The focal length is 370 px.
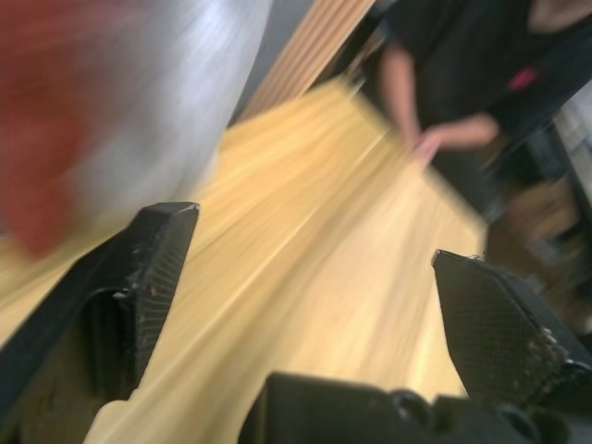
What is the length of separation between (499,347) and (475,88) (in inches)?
38.20

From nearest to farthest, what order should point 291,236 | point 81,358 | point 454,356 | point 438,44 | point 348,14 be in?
1. point 81,358
2. point 454,356
3. point 291,236
4. point 348,14
5. point 438,44

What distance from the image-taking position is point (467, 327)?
0.295ft

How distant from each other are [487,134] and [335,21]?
27.71 inches

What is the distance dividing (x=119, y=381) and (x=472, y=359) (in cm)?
7.8

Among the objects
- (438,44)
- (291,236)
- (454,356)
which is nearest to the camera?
(454,356)

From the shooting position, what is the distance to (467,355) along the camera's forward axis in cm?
8.8

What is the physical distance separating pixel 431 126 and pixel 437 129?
0.032 m

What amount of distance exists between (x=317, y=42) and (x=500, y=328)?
362mm

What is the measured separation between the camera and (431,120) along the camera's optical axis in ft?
2.986

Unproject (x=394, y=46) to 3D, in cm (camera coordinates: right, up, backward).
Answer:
(23.6, 42.5, -87.7)

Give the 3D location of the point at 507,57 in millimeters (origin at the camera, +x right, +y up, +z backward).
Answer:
(503, 393, -860)

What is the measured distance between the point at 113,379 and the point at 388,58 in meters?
0.952

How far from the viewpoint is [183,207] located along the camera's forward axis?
9.1 centimetres

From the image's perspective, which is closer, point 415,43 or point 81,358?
point 81,358

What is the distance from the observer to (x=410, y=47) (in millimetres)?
876

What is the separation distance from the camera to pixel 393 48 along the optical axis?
34.54 inches

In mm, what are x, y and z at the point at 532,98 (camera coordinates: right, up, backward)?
(580, 305, -888)

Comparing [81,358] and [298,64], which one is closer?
[81,358]

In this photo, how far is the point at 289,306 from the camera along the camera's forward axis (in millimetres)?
219

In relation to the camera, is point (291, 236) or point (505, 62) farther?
point (505, 62)

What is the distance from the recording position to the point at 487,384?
7.9 centimetres

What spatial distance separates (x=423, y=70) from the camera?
88.5 centimetres
